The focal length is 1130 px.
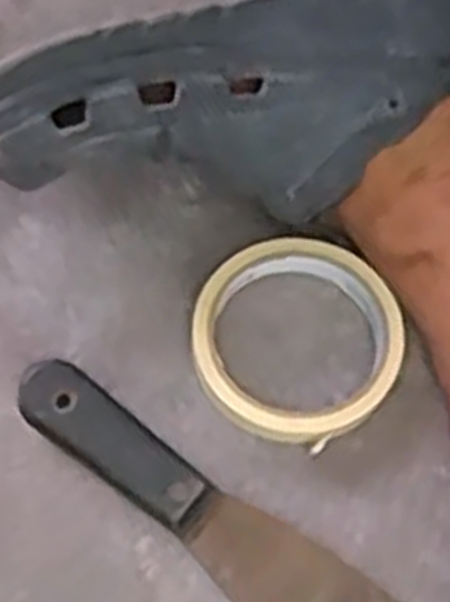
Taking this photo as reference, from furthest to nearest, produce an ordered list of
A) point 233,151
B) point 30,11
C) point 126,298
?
point 30,11 → point 126,298 → point 233,151

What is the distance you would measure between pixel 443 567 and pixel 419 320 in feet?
0.36

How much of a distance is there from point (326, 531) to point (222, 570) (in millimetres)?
52

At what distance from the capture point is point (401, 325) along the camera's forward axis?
20.57 inches

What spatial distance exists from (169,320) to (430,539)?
0.510 ft

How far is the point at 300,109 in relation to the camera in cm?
48.6

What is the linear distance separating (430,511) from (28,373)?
0.628ft

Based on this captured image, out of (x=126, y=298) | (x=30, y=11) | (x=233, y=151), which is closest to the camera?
(x=233, y=151)

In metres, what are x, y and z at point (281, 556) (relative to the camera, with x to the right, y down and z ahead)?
(0.025, 0.111, 0.490)

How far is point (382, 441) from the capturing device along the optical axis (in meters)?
0.52

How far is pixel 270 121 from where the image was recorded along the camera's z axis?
1.596ft

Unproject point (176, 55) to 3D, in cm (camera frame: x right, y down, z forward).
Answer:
(-2.0, -10.1, 47.2)

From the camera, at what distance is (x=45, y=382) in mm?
505

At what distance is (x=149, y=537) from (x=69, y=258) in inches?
5.58

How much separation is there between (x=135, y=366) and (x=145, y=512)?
0.07 metres

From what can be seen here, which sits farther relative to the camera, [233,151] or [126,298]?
[126,298]

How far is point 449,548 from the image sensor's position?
50.4 cm

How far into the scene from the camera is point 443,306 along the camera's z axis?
50.2cm

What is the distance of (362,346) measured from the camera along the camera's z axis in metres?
0.54

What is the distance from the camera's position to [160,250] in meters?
0.55

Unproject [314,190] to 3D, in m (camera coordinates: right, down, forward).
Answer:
(0.039, -0.048, 0.502)

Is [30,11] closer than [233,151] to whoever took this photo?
No

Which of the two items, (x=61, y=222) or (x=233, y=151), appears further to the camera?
(x=61, y=222)
